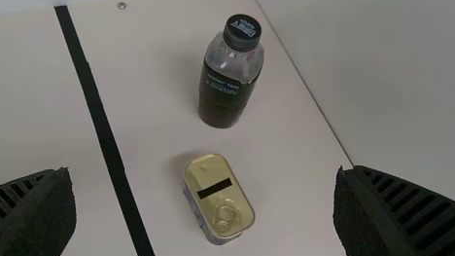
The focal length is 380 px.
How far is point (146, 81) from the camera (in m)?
0.546
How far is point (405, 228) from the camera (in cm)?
8.4
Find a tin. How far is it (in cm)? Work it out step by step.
Pixel: (217, 197)
Edges: (195, 159), (237, 237)
Span in pixels = sqrt((237 - 195)**2 + (237 - 159)**2) = 89 px
True span ~ 10.3 cm
Distance = focal length * true span / span in pixels = 380 * 10.3 / 89 = 44.0 cm
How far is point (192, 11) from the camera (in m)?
0.626
